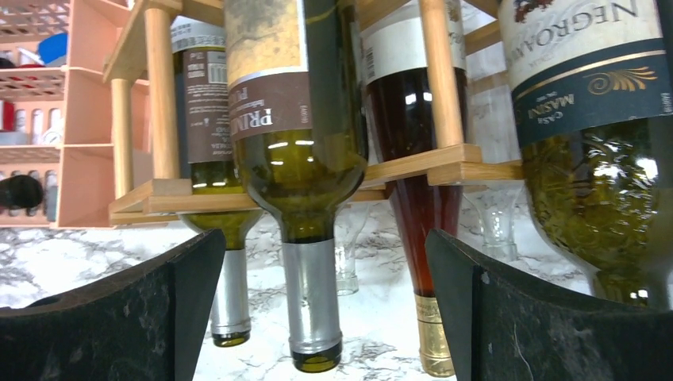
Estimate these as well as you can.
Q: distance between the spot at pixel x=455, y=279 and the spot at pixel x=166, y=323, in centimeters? 9.0
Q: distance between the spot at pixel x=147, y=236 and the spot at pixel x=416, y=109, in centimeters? 36.1
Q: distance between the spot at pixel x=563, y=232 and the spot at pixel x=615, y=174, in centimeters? 3.5
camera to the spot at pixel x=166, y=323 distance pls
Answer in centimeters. 9.8
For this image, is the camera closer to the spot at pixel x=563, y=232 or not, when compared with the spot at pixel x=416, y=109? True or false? true
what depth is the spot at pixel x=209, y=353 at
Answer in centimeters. 40.2
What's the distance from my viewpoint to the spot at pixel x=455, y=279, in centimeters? 11.4
